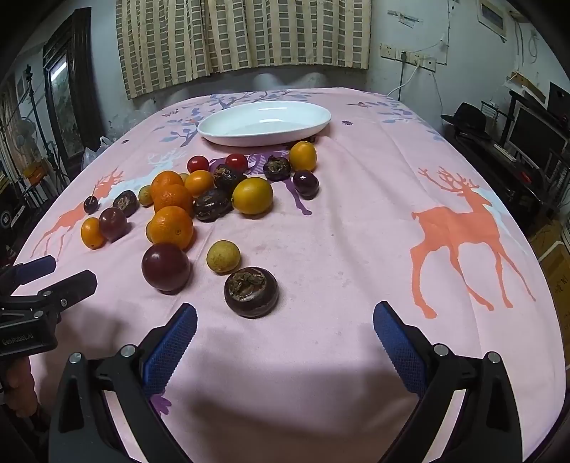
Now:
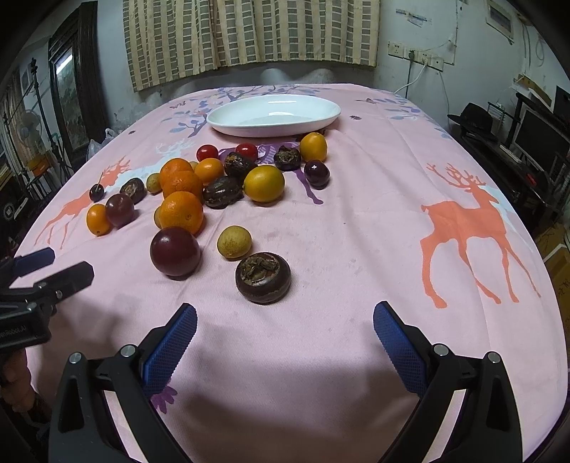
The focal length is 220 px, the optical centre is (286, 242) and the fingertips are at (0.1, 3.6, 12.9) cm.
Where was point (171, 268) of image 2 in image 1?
[162, 282]
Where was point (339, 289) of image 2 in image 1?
[326, 302]
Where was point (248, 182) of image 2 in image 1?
[236, 195]
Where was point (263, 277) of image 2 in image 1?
[250, 293]
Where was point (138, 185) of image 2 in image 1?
[130, 198]
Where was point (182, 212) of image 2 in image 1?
[172, 228]
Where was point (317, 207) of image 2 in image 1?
[305, 218]
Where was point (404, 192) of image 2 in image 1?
[394, 200]
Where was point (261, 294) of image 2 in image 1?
[248, 308]
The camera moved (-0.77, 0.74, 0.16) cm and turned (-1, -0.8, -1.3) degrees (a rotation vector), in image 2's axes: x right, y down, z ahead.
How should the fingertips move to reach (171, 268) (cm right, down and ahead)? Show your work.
Match in image 1: (162, 282)
Lens distortion: too large to triangulate
Depth: about 14.8 cm
Right of the camera: about -8.6 cm
Down from the camera: about 1.9 cm
Offset = (right, down, depth) - fingertips = (-8.6, 1.9, 14.8) - (0.1, 3.6, 12.9) = (-8.7, -1.7, 1.9) cm
Is that point where the fingertips would close? no
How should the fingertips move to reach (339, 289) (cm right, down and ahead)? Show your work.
Match in image 1: (326, 302)
Lens distortion: small
Without the rotation = (326, 302) rotated by (1, 0.8, 1.3) degrees = (328, 299)
Parallax in x = 328 - 339 = -11 px
Pixels from centre = 328 - 286 = 42 px
Depth = (focal length * move right - pixels from centre * move ahead) / parallax = (220 * (-0.77) - 42 * 0.16) / (-11) = (-169.4 - 6.72) / (-11) = -176.12 / (-11) = 16.0 cm
Right of the camera: about 4.0 cm
Down from the camera: about 3.5 cm
Offset = (right, down, depth) - fingertips = (4.0, 3.5, 16.0) - (0.1, 3.6, 12.9) = (3.9, -0.1, 3.1) cm
Is that point where the fingertips would close? no
